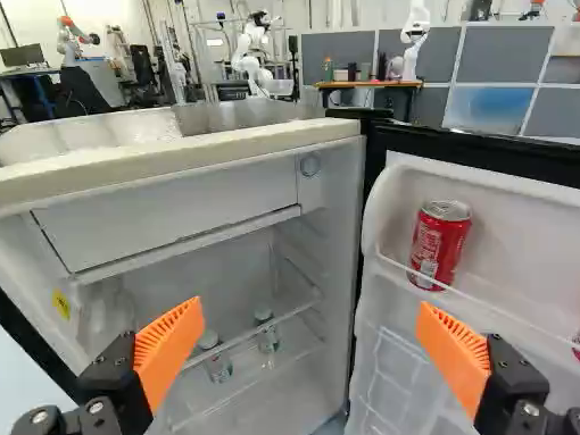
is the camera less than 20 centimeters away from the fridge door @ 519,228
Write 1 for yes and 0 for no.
0
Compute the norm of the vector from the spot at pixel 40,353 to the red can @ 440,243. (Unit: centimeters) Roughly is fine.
45 centimeters.
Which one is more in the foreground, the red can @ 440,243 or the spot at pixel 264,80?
The red can @ 440,243.
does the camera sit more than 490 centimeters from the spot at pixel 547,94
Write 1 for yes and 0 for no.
0
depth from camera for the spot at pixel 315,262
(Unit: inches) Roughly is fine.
24 inches.
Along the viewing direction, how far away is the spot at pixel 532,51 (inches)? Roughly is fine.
107 inches.
